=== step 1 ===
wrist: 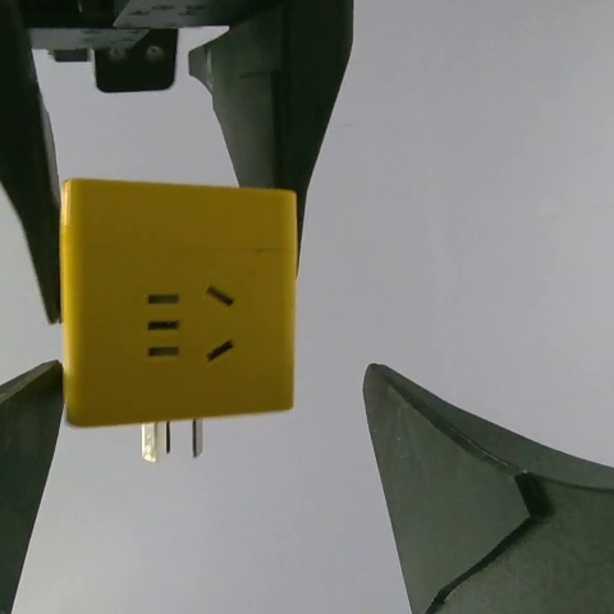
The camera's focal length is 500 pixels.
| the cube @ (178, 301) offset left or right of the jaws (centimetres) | 0.6 to the left |
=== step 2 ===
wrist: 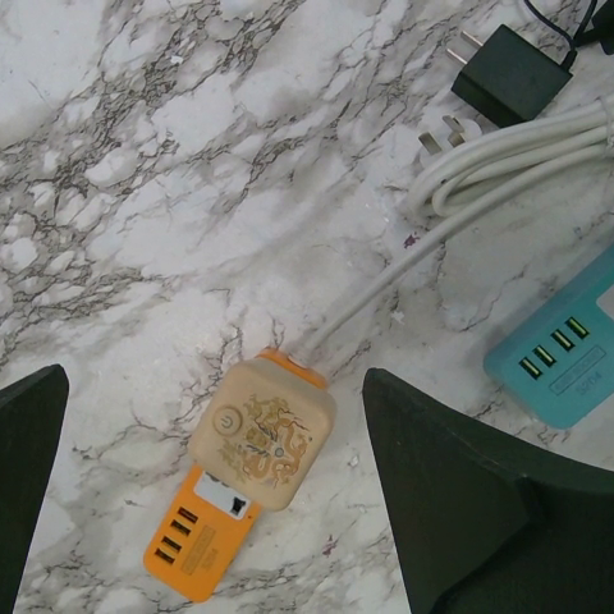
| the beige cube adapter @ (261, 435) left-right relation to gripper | right |
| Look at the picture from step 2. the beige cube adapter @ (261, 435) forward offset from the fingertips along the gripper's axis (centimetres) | 2.6 |
